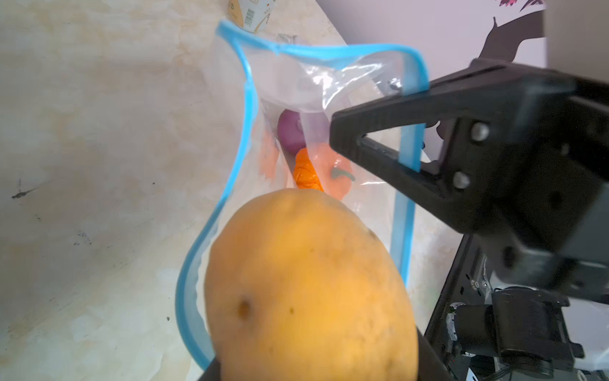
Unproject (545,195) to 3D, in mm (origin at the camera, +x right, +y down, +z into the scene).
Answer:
(85, 2, 80)

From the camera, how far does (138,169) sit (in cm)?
27.3

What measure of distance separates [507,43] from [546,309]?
16.42 inches

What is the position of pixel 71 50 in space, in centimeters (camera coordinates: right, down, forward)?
(-25.8, -14.6, 28.2)

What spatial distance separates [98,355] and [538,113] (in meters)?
0.319

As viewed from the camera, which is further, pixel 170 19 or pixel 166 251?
pixel 170 19

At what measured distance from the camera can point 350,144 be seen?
118 millimetres

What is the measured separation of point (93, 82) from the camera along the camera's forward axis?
0.925 feet

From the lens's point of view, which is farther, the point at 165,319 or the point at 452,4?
the point at 452,4

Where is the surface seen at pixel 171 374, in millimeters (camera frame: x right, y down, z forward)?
(-115, 149, 232)

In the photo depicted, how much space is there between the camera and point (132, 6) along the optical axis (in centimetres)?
33.4

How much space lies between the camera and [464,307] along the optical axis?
14.82 inches

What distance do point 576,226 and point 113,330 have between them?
30.5cm

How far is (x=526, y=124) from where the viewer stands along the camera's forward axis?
0.081 m

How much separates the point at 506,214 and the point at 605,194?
3.1cm

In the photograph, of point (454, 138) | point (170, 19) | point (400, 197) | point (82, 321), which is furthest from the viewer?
point (170, 19)

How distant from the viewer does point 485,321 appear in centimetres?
33.4

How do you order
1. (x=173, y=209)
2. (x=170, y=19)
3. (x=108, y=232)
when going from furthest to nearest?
(x=170, y=19) > (x=173, y=209) > (x=108, y=232)

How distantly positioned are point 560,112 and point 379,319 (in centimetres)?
9.3

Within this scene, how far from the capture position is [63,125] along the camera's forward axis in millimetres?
257

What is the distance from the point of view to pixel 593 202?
6.4 centimetres

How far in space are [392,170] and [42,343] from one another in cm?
28.1

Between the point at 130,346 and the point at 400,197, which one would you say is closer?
the point at 400,197
